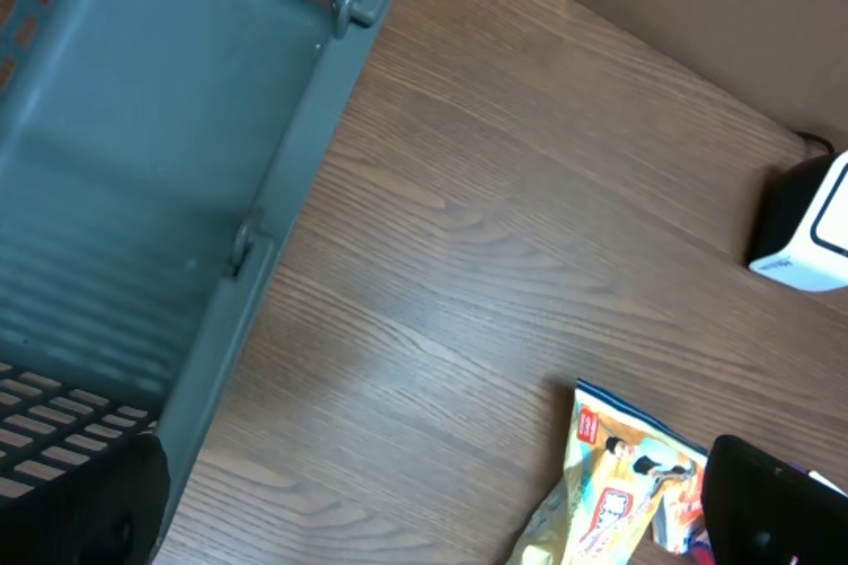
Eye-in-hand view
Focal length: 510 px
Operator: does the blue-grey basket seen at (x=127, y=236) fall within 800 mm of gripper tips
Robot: Yes
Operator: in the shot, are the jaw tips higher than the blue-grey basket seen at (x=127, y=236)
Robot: No
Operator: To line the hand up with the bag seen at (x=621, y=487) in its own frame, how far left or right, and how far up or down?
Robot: Right: 163 mm, then down: 268 mm
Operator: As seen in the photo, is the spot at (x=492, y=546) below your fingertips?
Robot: Yes
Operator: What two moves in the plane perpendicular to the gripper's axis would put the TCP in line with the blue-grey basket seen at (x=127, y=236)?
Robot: Left: 237 mm, then down: 70 mm
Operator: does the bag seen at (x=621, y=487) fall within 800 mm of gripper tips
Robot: Yes
